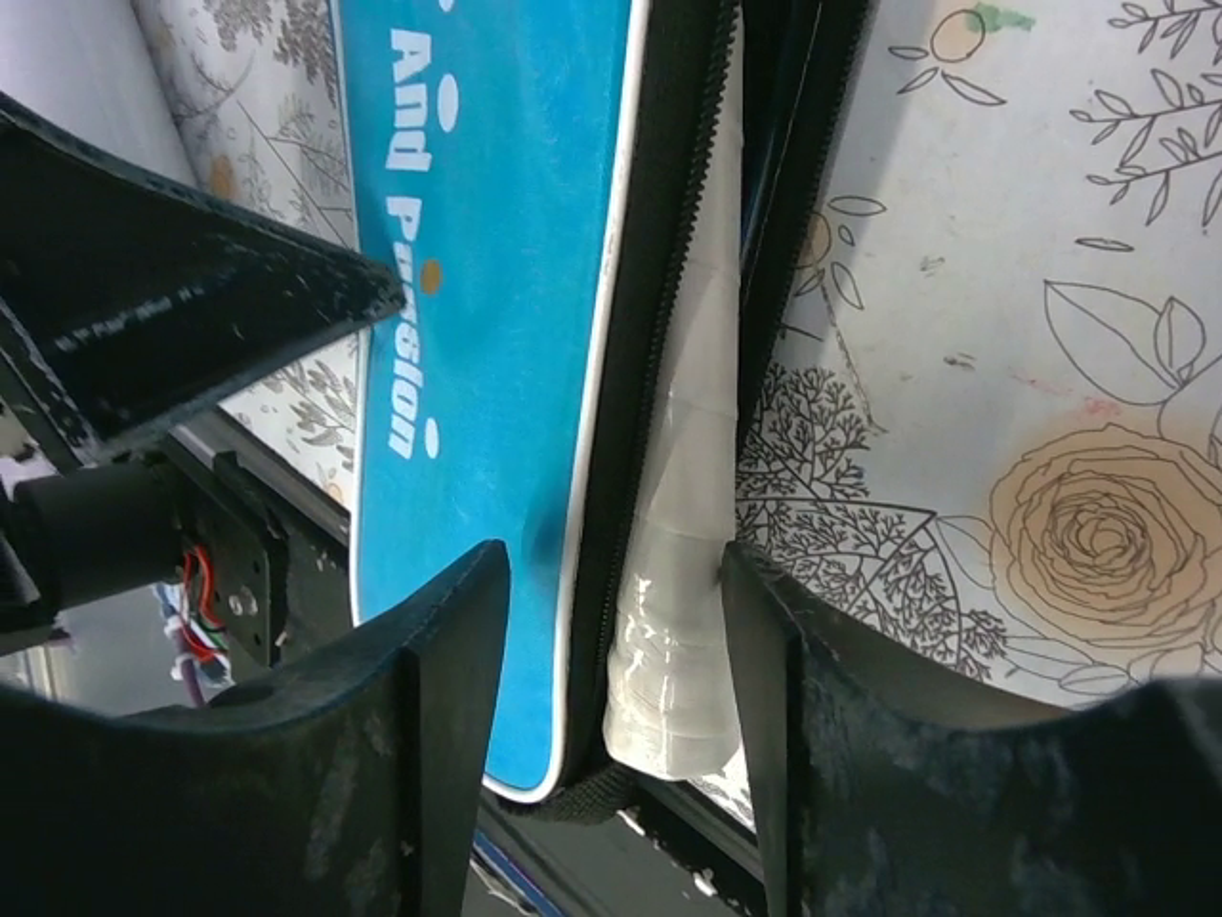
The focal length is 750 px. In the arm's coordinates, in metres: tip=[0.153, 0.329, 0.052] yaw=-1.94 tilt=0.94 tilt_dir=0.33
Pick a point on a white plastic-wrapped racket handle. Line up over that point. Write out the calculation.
White plastic-wrapped racket handle: at (673, 717)
Where the gripper would land: (609, 564)
Offset right in the image ~ 0.012 m
Offset up in the image ~ -0.031 m
Image right, in the arm's axes = (cos(yaw), sin(yaw)) = (cos(-1.94), sin(-1.94)) = (-0.361, -0.933)
Image up, in the arm's axes = (-sin(yaw), cos(yaw)) = (0.933, -0.361)
Move = offset right * image right + offset up * image up = 0.012 * (-0.361, -0.933) + (-0.031) * (0.933, -0.361) = (-0.033, 0.000) m
New position = tip + move = (0.153, 0.329) + (-0.033, 0.000) = (0.120, 0.329) m
Length of the move = sqrt((-0.033)**2 + 0.000**2) = 0.033 m
Lined up to begin with (within 0.02 m)? 0.033 >= 0.02, so no
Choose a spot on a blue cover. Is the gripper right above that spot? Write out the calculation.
Blue cover: at (482, 100)
Where the gripper would land: (609, 564)
Offset right in the image ~ -0.033 m
Offset up in the image ~ 0.092 m
Image right, in the arm's axes = (cos(yaw), sin(yaw)) = (cos(-1.94), sin(-1.94)) = (-0.361, -0.933)
Image up, in the arm's axes = (-sin(yaw), cos(yaw)) = (0.933, -0.361)
Move = offset right * image right + offset up * image up = -0.033 * (-0.361, -0.933) + 0.092 * (0.933, -0.361) = (0.098, -0.002) m
New position = tip + move = (0.153, 0.329) + (0.098, -0.002) = (0.251, 0.327) m
Length of the move = sqrt(0.098**2 + (-0.002)**2) = 0.098 m
Lined up (within 0.02 m)? 0.098 >= 0.02, so no
